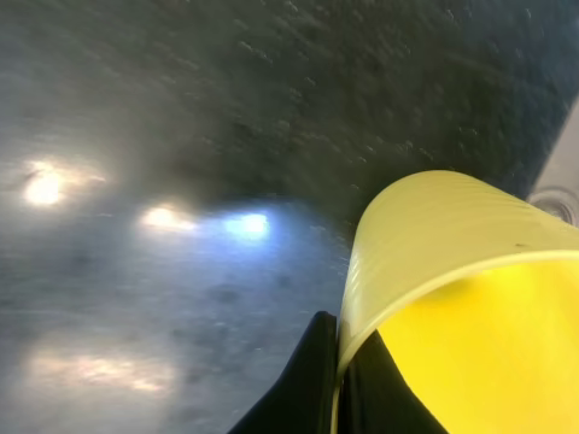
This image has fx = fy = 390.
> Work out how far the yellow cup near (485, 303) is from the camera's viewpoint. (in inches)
5.5 inches, roughly.
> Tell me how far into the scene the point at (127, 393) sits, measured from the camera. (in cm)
16.3 centimetres or so.
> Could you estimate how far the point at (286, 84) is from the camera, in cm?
The camera is 13.0 centimetres from the point at (286, 84).
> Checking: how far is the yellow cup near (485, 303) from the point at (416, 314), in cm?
It comes to 2.6 centimetres.
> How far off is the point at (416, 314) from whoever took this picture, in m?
Approximately 0.143 metres.
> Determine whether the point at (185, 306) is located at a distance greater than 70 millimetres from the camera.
Yes
